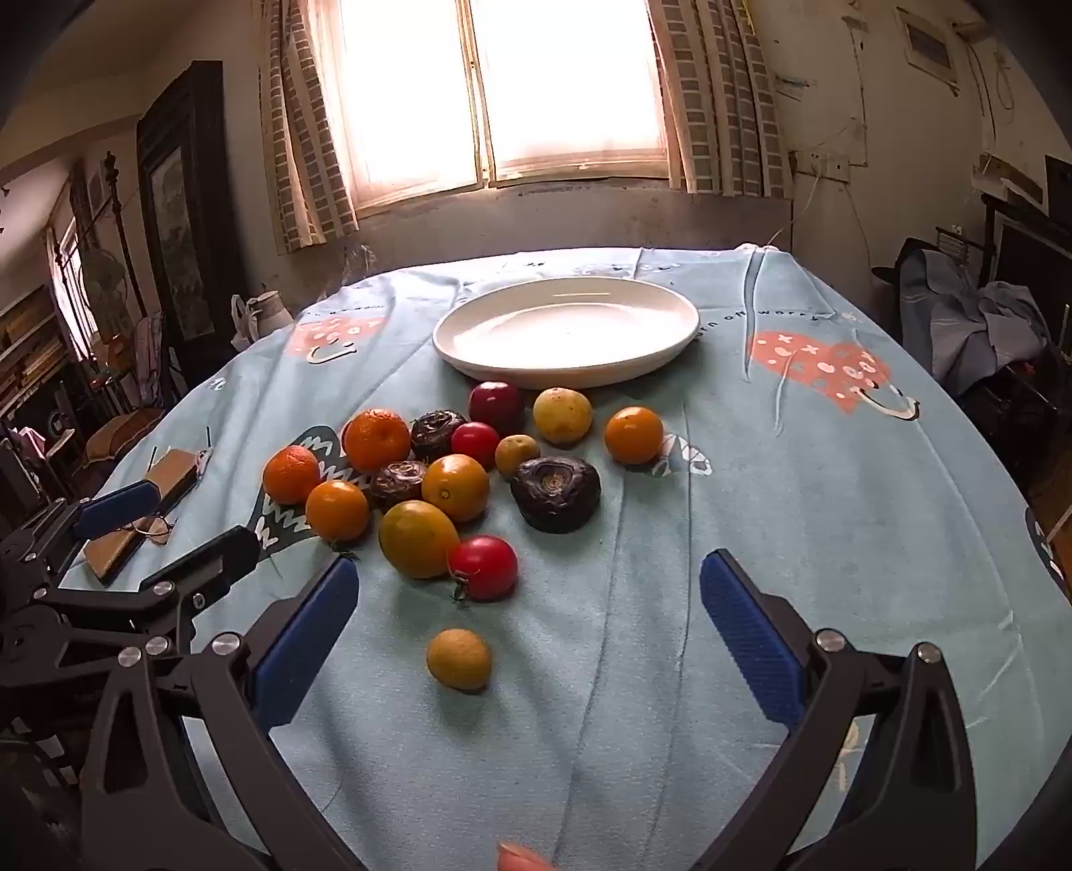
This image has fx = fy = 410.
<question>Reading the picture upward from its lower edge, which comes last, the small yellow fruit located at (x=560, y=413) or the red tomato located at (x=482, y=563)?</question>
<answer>The small yellow fruit.</answer>
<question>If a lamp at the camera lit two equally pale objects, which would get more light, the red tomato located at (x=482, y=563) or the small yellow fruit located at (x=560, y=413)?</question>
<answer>The red tomato.</answer>
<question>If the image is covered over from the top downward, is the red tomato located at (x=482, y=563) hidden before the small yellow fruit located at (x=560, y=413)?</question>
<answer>No.</answer>
